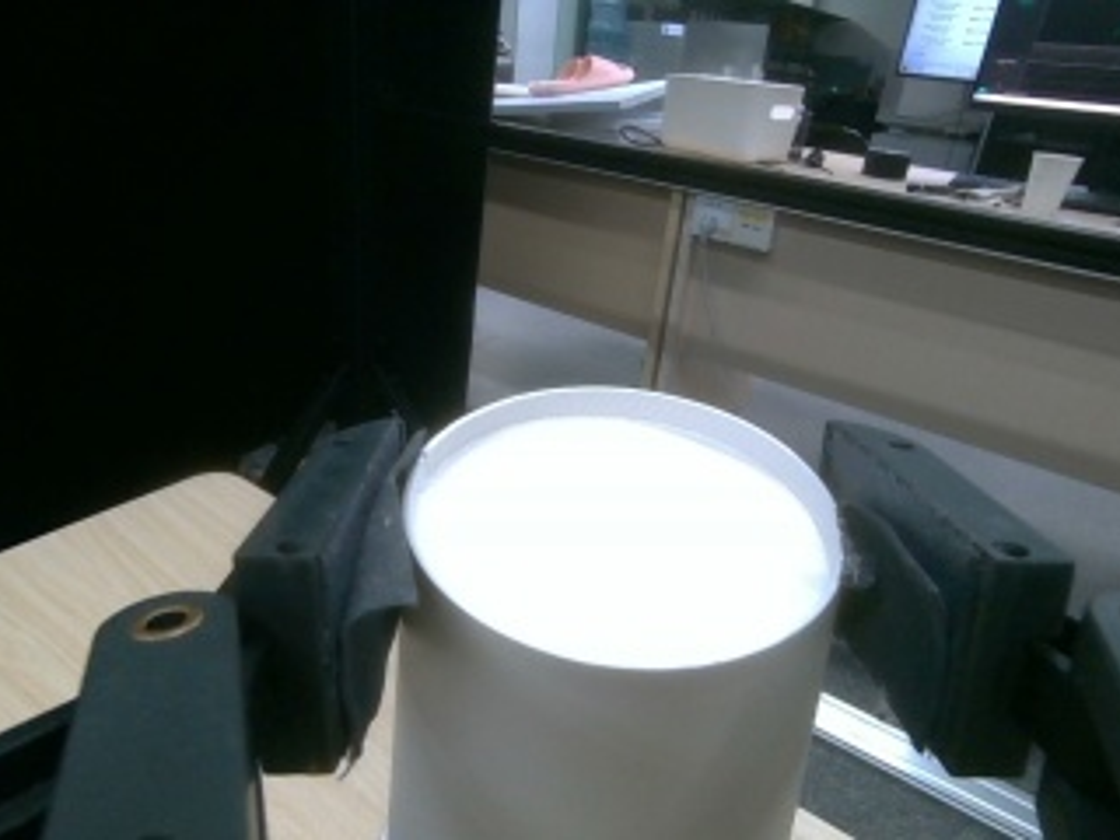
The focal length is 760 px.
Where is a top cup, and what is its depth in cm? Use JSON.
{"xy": [614, 526], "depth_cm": 9.1}
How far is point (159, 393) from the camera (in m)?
1.193
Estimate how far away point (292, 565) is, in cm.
6.6
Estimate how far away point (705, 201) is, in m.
1.643
